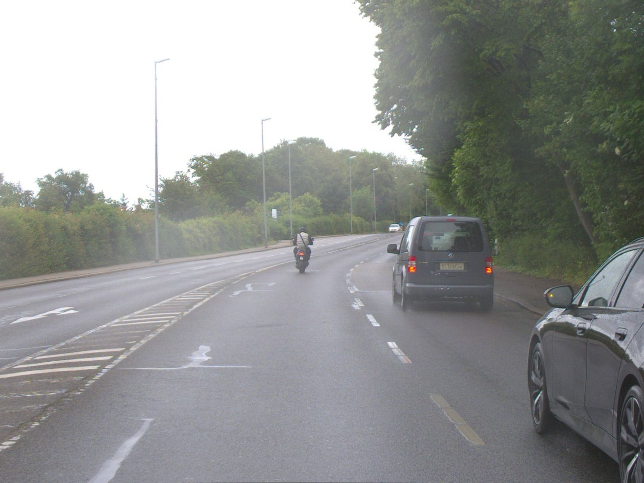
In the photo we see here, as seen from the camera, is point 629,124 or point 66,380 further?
point 629,124

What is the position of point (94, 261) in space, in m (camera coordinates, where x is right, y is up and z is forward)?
(-9.77, -0.85, 58.99)

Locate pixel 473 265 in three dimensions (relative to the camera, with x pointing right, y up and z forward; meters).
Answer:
(2.77, -0.44, 25.30)

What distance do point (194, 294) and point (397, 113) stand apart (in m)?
39.6

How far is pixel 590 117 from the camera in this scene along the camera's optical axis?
2857 cm

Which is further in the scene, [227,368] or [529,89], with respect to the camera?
[529,89]

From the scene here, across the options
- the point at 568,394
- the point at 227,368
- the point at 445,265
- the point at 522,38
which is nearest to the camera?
the point at 568,394

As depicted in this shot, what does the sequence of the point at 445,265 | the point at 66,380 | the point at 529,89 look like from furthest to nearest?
the point at 529,89
the point at 445,265
the point at 66,380

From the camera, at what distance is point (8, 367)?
15.3 m

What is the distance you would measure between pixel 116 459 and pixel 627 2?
21.4 meters

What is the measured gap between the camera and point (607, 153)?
94.1 feet

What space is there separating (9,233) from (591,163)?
74.3ft

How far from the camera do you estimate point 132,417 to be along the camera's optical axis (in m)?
11.2

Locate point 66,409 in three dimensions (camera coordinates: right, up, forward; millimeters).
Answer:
(-2166, -1417, 11662)

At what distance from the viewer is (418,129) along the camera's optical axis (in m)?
66.8

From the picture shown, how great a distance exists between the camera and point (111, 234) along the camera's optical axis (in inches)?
2467

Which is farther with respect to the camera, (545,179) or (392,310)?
(545,179)

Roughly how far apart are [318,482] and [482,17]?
26002 millimetres

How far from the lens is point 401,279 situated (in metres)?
25.8

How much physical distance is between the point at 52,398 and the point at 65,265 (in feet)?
143

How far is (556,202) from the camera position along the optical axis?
1614 inches

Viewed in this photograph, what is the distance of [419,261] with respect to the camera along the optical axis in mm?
25658

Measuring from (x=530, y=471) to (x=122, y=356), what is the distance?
27.6 feet
